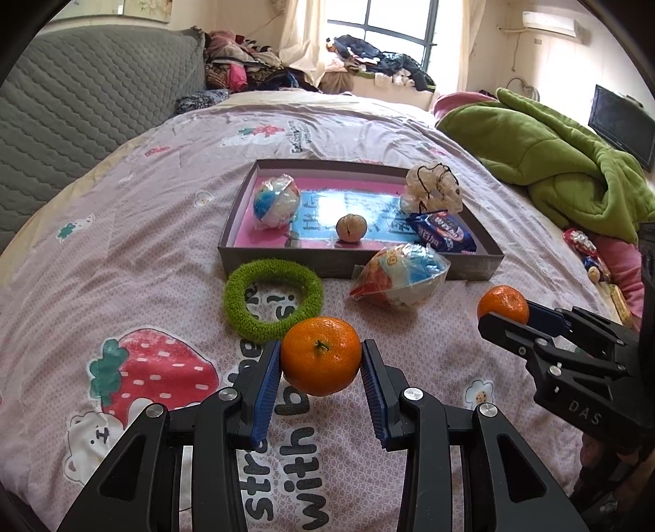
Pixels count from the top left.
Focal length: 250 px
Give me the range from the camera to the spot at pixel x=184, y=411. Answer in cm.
7

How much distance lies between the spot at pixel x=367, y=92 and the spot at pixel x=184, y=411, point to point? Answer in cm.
303

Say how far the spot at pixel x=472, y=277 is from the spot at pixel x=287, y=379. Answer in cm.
24

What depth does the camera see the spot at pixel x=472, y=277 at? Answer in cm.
25

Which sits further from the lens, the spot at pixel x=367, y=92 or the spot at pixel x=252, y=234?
spot at pixel x=367, y=92

